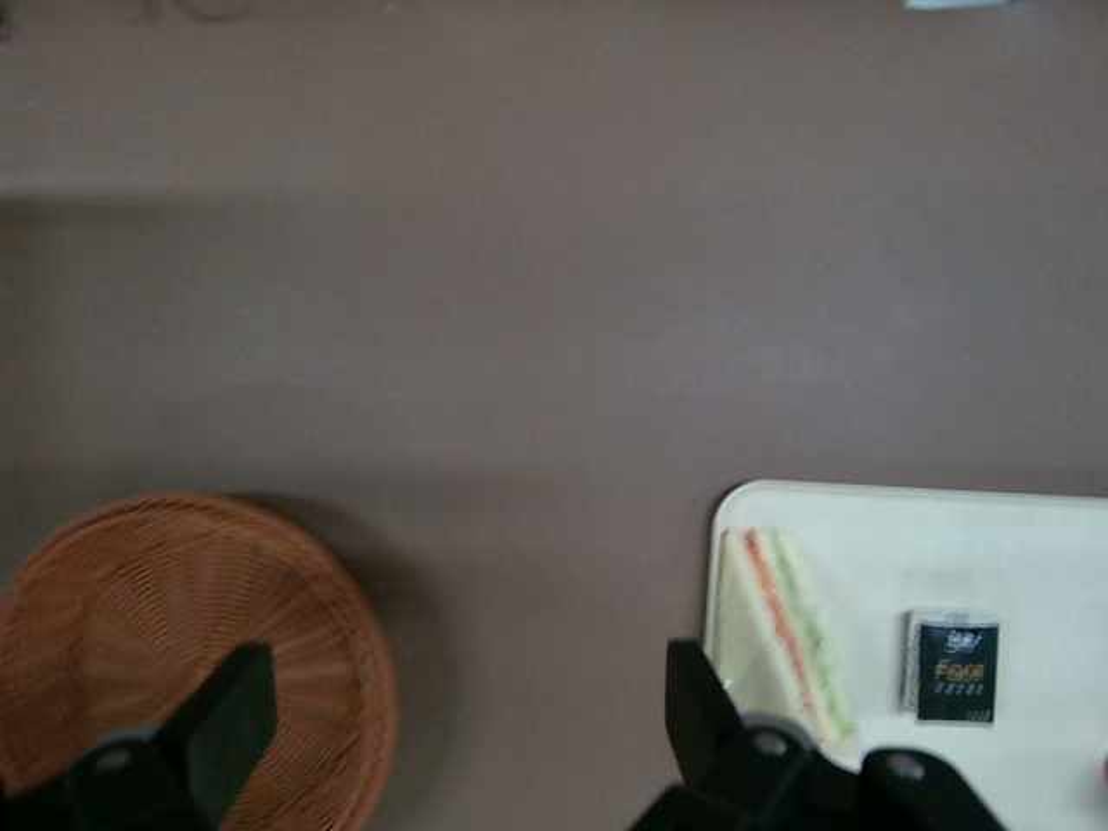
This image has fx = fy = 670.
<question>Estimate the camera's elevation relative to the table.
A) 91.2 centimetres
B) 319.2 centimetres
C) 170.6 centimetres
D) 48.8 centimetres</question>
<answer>D)</answer>
